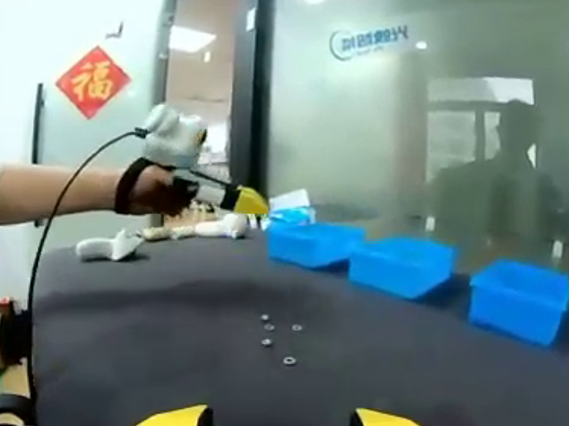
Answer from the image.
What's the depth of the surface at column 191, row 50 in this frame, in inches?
about 62.2 in
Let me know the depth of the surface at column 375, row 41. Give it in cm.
about 71.6 cm
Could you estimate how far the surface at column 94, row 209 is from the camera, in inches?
about 14.7 in
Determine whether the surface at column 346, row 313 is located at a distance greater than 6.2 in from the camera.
yep
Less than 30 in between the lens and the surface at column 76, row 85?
nope
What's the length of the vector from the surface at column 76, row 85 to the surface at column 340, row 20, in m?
about 1.458 m
